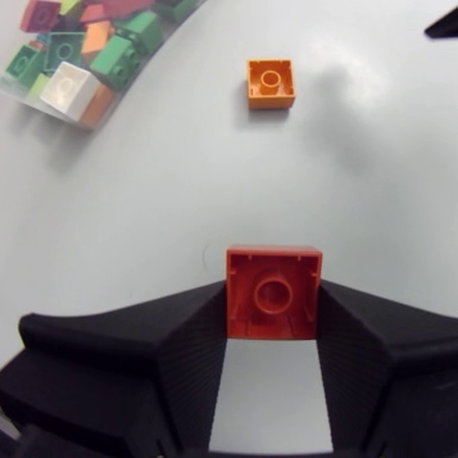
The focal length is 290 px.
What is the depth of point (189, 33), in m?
0.206
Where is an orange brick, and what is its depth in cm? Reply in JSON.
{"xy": [272, 85], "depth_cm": 18.6}
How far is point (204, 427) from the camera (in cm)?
6.5
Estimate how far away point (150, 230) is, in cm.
19.1
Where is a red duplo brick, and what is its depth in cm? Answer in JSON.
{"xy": [273, 294], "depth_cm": 10.0}
